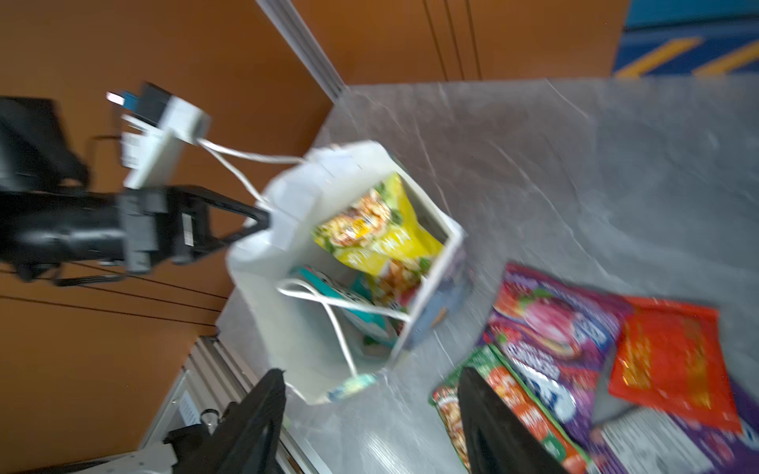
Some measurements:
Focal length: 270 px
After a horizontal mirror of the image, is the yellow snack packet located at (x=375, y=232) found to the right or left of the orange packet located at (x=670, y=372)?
Right
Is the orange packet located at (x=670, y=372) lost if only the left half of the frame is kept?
Yes
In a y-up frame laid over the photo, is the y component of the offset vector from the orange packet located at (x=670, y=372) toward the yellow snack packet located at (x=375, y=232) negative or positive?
Positive
